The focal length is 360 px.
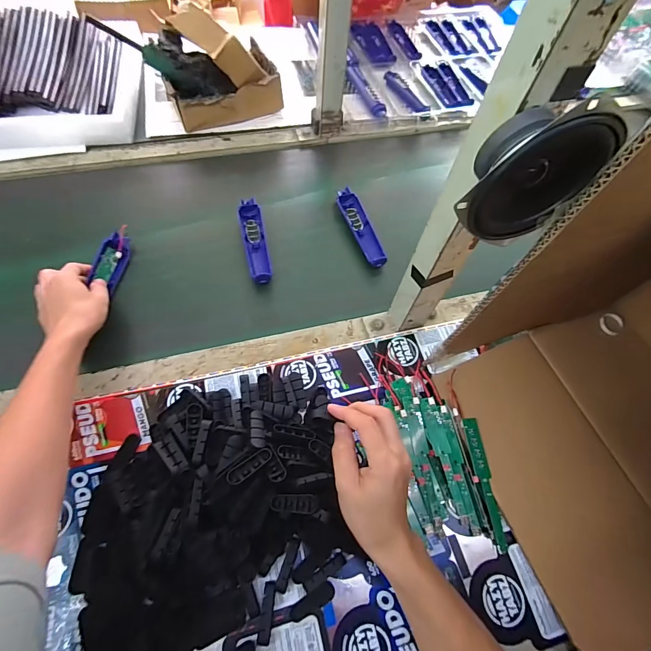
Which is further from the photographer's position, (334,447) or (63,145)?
(63,145)

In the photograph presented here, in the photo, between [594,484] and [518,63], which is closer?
[518,63]

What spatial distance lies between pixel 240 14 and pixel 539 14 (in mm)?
2082

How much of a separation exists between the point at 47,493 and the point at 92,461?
11.0 cm

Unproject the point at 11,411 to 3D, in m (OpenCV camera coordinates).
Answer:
(-0.285, 0.078, 0.329)

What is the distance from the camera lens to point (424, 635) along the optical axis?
0.327m

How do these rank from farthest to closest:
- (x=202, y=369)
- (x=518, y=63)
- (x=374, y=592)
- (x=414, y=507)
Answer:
(x=202, y=369) > (x=414, y=507) > (x=374, y=592) > (x=518, y=63)

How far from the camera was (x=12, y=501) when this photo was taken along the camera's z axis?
281mm

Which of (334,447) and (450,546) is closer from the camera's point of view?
(334,447)

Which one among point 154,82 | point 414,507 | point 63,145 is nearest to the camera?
point 414,507

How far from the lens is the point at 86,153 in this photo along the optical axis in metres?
0.663

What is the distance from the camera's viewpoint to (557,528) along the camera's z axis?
42.8cm

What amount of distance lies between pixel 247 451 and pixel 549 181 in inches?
14.08

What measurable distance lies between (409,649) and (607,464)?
12.45 inches

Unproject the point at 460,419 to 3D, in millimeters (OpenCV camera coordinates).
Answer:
(164, 115, 443)

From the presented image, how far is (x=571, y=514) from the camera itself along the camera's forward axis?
0.432 m

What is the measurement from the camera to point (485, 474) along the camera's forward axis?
42.0 cm

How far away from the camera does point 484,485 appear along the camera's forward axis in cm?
41.3

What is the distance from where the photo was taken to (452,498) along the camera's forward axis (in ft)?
1.352

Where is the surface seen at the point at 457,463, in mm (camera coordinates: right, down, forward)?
(154, 161, 423)

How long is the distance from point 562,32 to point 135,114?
73.7cm

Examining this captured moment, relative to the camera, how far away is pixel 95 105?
2.263 ft
